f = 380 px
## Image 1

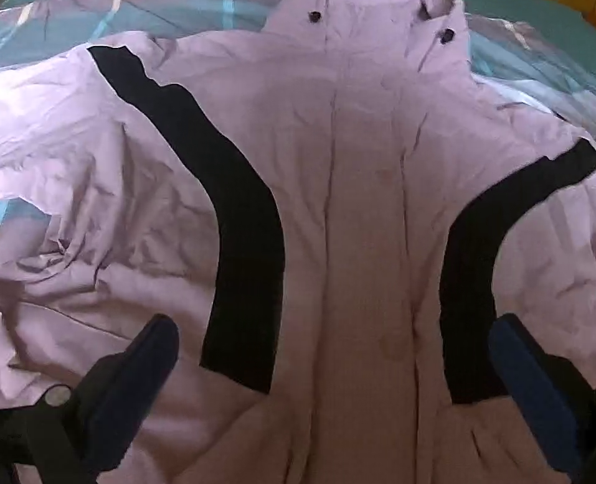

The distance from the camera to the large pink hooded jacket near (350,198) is 11.6 inches.
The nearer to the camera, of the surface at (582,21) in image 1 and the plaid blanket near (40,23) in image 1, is the plaid blanket near (40,23) in image 1.
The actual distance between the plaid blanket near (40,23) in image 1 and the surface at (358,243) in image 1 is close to 24.9 inches.
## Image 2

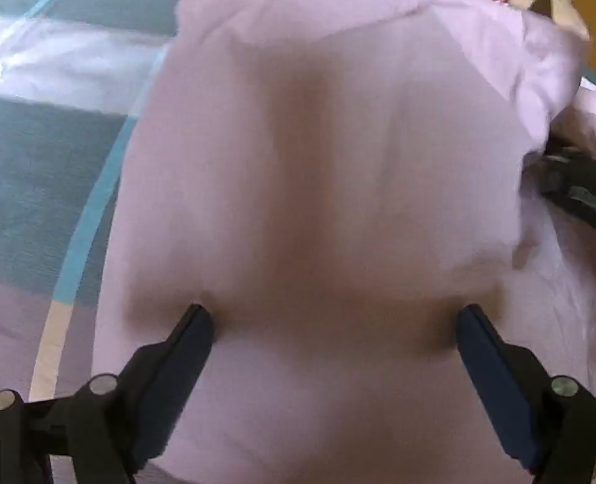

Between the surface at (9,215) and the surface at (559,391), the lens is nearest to the surface at (559,391).
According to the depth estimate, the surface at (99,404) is 2.8 inches from the camera.
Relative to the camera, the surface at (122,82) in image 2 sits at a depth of 11.2 inches.
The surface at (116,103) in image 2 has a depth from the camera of 10.6 inches.
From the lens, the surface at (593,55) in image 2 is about 35.7 inches away.
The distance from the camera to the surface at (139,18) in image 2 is 13.2 inches.
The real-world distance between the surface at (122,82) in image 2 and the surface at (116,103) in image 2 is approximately 1.1 inches.
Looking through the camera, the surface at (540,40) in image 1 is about 23.6 inches away.
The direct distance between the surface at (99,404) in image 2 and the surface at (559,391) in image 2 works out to 4.0 inches.
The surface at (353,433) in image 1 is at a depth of 7.3 inches.
